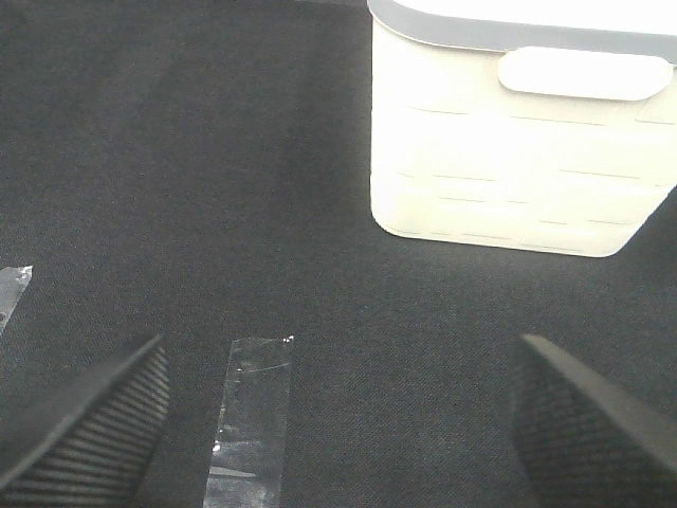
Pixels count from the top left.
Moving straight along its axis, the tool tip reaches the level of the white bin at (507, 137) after 22.6 centimetres.
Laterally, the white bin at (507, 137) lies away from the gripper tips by 10.9 centimetres right.
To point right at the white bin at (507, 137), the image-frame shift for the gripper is up.
